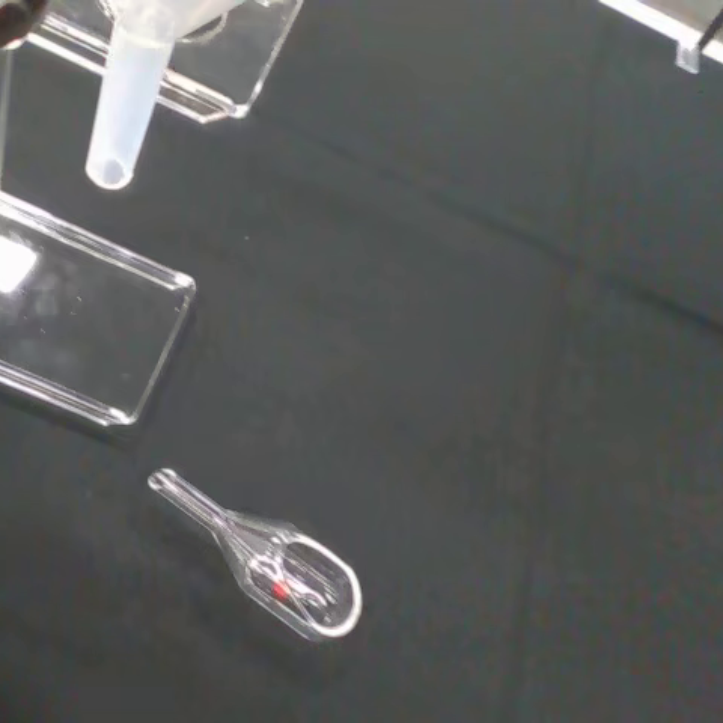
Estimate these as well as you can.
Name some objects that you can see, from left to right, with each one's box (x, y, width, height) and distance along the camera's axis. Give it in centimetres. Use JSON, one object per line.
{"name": "clear rectangular tray", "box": [29, 0, 274, 124], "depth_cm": 29.7}
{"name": "clear glass scoop", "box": [149, 470, 213, 172], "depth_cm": 40.7}
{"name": "clear glass tube", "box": [149, 470, 81, 63], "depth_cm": 41.4}

